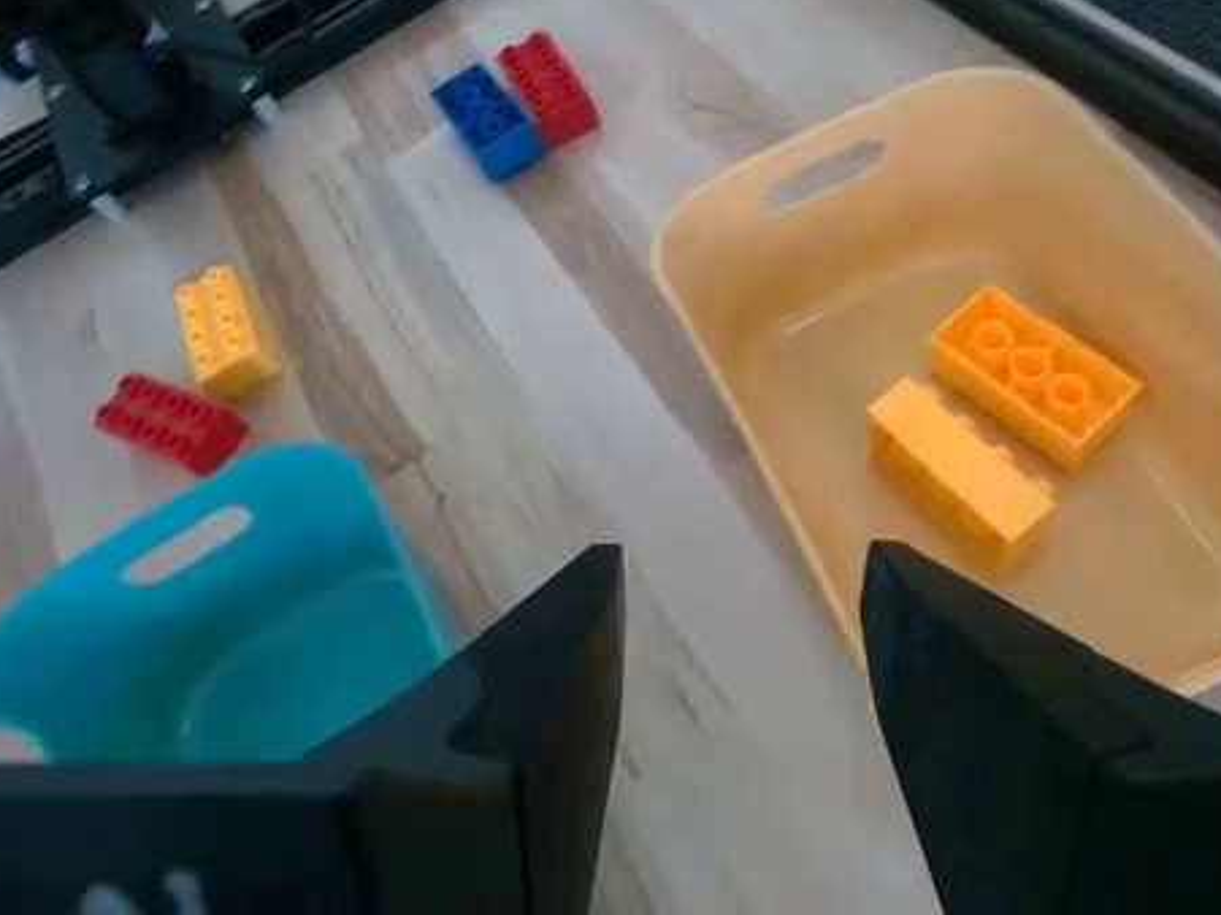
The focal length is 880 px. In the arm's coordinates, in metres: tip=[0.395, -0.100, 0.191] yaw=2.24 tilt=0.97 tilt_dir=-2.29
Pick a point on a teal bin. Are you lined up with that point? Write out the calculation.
Teal bin: at (245, 621)
Spot straight below the gripper: (861, 830)
Gap right in the picture ≈ -0.218 m
Gap up in the picture ≈ 0.076 m
Picture right, in the arm's axes = (cos(yaw), sin(yaw)) = (cos(2.24), sin(2.24)) = (-0.620, 0.784)
Picture up, in the arm's axes = (-sin(yaw), cos(yaw)) = (-0.784, -0.620)
Move = gap right · picture right + gap up · picture up = -0.218 · (-0.620, 0.784) + 0.076 · (-0.784, -0.620) = (0.076, -0.218) m
Target = tip + move = (0.395, -0.100) + (0.076, -0.218) = (0.471, -0.318) m
Distance to move = √(0.076² + (-0.218)²) = 0.231 m
Lined up (within 0.02 m)? 0.231 ≥ 0.02, so no
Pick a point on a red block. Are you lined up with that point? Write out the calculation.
Red block: at (166, 418)
Spot straight below the gripper: (861, 830)
Gap right in the picture ≈ -0.282 m
Gap up in the picture ≈ 0.175 m
Picture right, in the arm's axes = (cos(yaw), sin(yaw)) = (cos(2.24), sin(2.24)) = (-0.620, 0.784)
Picture up, in the arm's axes = (-sin(yaw), cos(yaw)) = (-0.784, -0.620)
Move = gap right · picture right + gap up · picture up = -0.282 · (-0.620, 0.784) + 0.175 · (-0.784, -0.620) = (0.038, -0.330) m
Target = tip + move = (0.395, -0.100) + (0.038, -0.330) = (0.433, -0.430) m
Distance to move = √(0.038² + (-0.330)²) = 0.332 m
Lined up (within 0.02 m)? 0.332 ≥ 0.02, so no
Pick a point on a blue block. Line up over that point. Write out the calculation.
Blue block: at (491, 120)
Spot straight below the gripper: (861, 830)
Gap right in the picture ≈ -0.137 m
Gap up in the picture ≈ 0.321 m
Picture right, in the arm's axes = (cos(yaw), sin(yaw)) = (cos(2.24), sin(2.24)) = (-0.620, 0.784)
Picture up, in the arm's axes = (-sin(yaw), cos(yaw)) = (-0.784, -0.620)
Move = gap right · picture right + gap up · picture up = -0.137 · (-0.620, 0.784) + 0.321 · (-0.784, -0.620) = (-0.167, -0.306) m
Target = tip + move = (0.395, -0.100) + (-0.167, -0.306) = (0.228, -0.406) m
Distance to move = √((-0.167)² + (-0.306)²) = 0.349 m
Lined up to begin with (within 0.02 m)? 0.349 ≥ 0.02, so no
